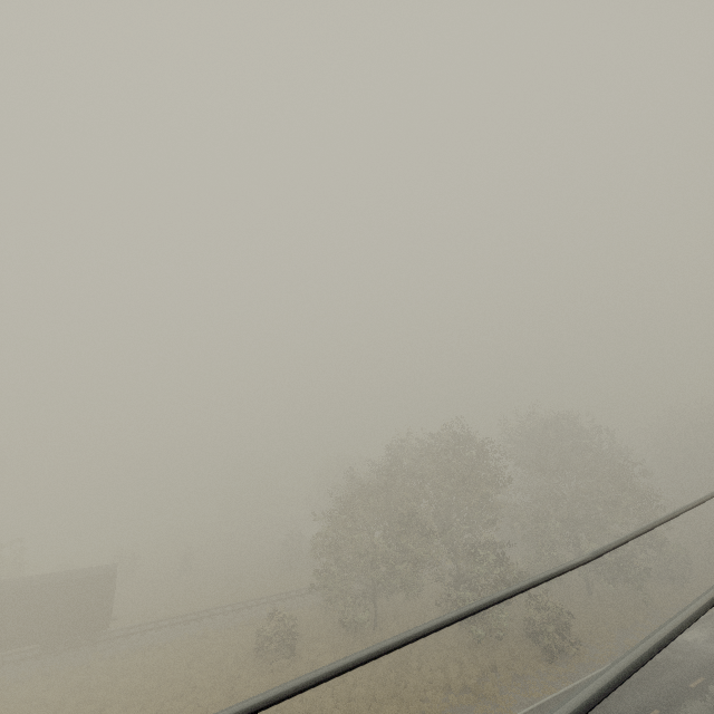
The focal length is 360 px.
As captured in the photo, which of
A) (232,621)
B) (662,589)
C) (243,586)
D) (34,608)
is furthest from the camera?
(243,586)

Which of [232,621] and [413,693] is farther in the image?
[232,621]

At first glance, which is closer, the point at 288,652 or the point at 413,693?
the point at 413,693

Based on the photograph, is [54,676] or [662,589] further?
[662,589]

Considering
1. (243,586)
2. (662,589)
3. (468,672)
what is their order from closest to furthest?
(468,672)
(662,589)
(243,586)

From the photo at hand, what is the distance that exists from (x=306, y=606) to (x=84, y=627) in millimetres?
16777

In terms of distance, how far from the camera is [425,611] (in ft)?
101

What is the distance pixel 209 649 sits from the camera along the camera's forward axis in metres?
25.7

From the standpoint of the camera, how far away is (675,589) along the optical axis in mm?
33062

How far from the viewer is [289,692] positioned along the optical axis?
1.98m

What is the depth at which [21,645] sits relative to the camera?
24.0 metres

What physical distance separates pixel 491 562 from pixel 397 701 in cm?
990

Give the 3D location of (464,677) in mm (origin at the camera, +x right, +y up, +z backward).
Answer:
(6234, -18572, -20672)

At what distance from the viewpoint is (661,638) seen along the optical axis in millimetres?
1643

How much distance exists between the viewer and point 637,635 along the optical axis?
2512cm
